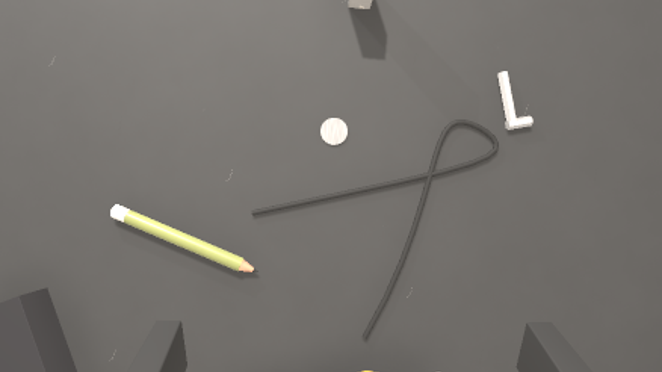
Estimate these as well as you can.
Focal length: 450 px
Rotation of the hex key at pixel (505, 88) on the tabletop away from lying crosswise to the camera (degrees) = 80
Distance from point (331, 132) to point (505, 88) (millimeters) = 166
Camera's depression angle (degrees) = 86
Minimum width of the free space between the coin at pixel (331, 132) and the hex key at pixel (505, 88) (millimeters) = 148
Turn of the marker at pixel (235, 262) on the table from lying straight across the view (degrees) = 23
